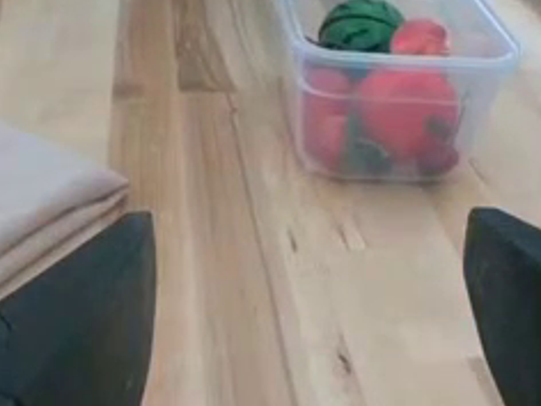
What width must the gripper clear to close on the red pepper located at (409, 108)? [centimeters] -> 5.1cm
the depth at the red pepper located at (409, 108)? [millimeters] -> 388mm
